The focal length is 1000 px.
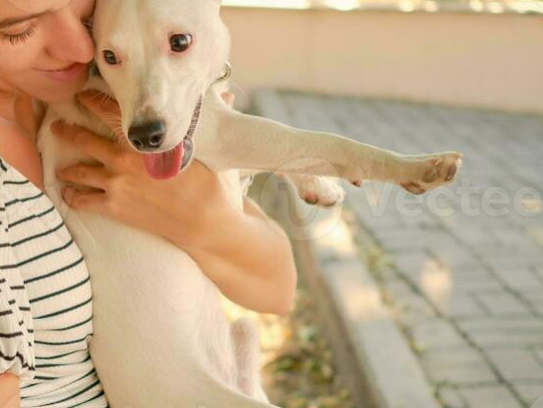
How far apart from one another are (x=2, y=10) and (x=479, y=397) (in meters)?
2.95

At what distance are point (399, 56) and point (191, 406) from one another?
850cm

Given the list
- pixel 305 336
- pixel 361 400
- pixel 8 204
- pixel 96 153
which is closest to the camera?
pixel 8 204

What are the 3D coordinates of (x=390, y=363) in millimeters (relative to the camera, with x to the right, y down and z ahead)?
(491, 673, 4337)

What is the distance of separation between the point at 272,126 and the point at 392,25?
803cm

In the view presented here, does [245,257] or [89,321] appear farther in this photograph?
[245,257]

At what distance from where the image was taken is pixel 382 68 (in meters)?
10.2

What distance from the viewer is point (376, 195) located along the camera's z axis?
6.74 meters

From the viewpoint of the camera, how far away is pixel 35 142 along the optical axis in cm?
210

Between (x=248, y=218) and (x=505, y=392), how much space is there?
7.21 ft

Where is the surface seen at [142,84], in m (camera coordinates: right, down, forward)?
(-0.27, -0.25, 2.07)

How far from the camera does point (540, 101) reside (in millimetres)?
9965

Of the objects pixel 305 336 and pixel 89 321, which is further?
pixel 305 336

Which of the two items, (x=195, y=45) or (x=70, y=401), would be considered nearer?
(x=70, y=401)

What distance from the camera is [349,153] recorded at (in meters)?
2.27

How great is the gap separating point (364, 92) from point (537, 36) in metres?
1.64

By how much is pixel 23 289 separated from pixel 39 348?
17cm

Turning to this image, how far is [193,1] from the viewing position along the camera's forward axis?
89.8 inches

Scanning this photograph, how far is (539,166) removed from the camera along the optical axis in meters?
7.93

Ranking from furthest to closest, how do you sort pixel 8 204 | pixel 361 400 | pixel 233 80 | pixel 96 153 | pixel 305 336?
pixel 233 80
pixel 305 336
pixel 361 400
pixel 96 153
pixel 8 204

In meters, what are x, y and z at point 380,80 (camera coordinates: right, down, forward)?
(1.05, -1.21, 10.23)

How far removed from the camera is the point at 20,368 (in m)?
1.53

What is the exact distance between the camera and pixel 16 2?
1.73 metres
